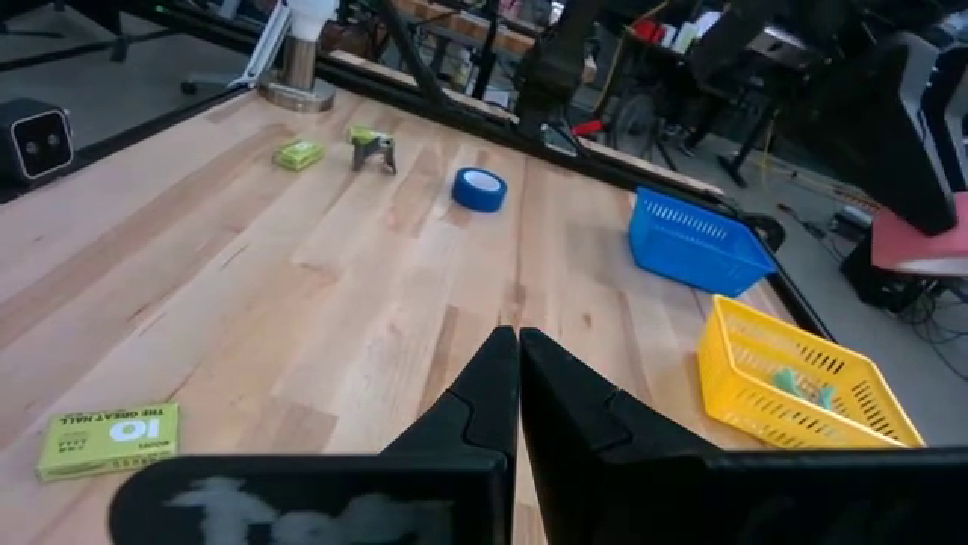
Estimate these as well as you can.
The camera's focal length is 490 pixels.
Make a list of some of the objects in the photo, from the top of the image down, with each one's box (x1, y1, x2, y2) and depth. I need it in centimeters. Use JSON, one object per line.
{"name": "blue tape roll", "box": [452, 168, 507, 212], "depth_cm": 54.5}
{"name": "blue plastic basket", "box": [629, 188, 776, 297], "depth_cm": 53.1}
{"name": "red object", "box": [871, 192, 968, 276], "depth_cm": 21.4}
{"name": "yellow plastic basket", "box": [697, 295, 924, 448], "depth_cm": 45.5}
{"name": "teal object", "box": [773, 369, 805, 398], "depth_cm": 43.2}
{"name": "teal object", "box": [817, 386, 835, 410], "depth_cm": 42.6}
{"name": "green card box", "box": [36, 403, 178, 481], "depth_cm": 22.2}

